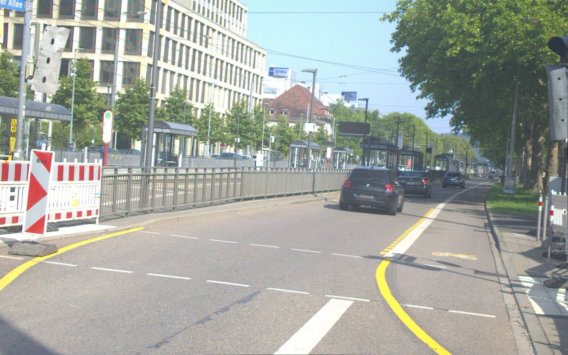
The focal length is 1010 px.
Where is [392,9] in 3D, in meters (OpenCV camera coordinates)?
(5.28, -7.81, 48.59)

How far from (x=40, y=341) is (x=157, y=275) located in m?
3.72

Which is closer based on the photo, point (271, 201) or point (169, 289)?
point (169, 289)

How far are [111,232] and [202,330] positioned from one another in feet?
23.0

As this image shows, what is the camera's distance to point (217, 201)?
22.7 metres

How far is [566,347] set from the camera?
843 cm

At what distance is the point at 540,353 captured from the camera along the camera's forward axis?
808 cm

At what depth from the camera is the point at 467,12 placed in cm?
3995

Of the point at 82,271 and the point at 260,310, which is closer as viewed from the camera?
the point at 260,310

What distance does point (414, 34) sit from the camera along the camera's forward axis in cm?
4785

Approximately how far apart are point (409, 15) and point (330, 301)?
3902 centimetres

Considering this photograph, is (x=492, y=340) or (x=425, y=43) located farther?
(x=425, y=43)

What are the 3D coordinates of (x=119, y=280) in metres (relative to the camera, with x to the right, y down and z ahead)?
(-1.61, 1.05, 10.04)

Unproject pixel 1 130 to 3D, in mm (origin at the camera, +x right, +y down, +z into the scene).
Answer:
(-12278, -1903, 44275)

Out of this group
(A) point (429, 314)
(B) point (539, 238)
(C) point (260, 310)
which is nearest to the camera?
(C) point (260, 310)

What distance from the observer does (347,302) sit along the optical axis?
32.4 ft

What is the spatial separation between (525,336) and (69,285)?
418cm

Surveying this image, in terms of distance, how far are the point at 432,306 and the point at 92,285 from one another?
11.0 feet

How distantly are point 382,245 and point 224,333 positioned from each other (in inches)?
371

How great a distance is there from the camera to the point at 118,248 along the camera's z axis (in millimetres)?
12858

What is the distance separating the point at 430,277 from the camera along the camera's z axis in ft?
42.1

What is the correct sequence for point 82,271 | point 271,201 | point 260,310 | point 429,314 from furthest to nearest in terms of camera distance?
1. point 271,201
2. point 82,271
3. point 429,314
4. point 260,310

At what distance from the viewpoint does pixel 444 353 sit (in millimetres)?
7844
